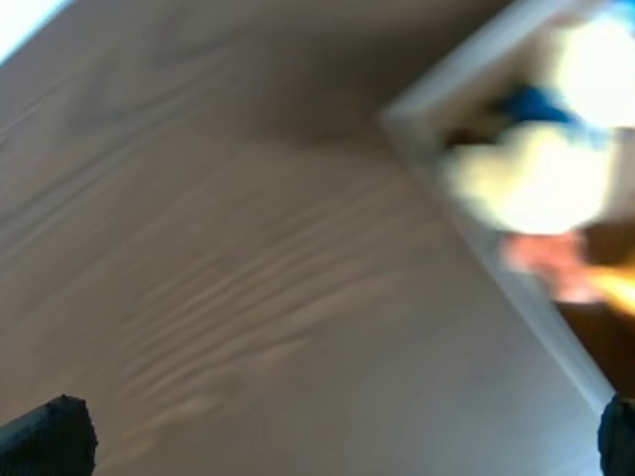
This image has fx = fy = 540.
> How far is the surface at <383, 65> away from the surface at <418, 291>?
The distance is about 156mm.
> the depth at the surface at <79, 348>?
Roughly 428mm from the viewpoint.
> From this vantage point, how far off is the surface at <545, 67>?
Roughly 263mm from the viewpoint.
> what is distance of the surface at <418, 291> to the camera
The surface at <418, 291> sits about 348mm away.
